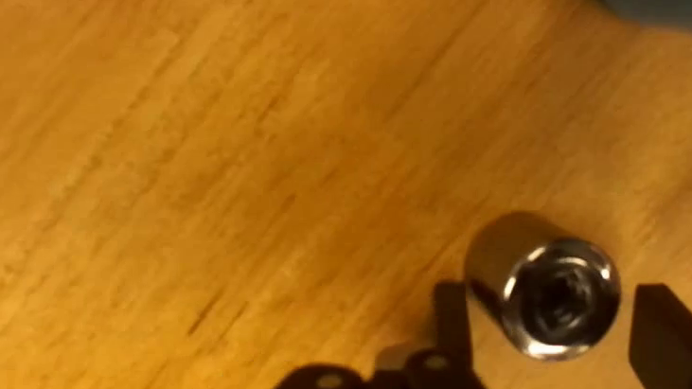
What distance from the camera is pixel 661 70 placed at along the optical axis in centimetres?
15.7

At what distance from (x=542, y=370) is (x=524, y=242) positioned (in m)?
0.04

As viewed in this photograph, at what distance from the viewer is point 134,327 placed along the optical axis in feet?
0.51

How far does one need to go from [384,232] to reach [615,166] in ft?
0.19

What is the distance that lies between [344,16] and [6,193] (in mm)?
76

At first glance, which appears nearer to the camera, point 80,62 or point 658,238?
point 80,62

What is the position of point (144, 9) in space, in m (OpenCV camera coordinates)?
(-0.038, -0.035, 0.144)

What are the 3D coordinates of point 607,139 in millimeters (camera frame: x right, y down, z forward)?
(61, -13, 159)

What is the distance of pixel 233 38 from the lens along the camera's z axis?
14.7 centimetres

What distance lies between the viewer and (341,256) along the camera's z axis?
0.517 ft

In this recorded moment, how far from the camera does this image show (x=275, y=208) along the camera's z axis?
154 millimetres

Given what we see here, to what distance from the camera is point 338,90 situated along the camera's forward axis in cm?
15.1

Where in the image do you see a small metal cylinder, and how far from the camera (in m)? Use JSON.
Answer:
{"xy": [558, 300], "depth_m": 0.146}

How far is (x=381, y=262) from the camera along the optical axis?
15.9 centimetres

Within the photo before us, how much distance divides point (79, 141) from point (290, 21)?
0.05 m

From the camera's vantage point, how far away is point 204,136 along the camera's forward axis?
0.492 feet
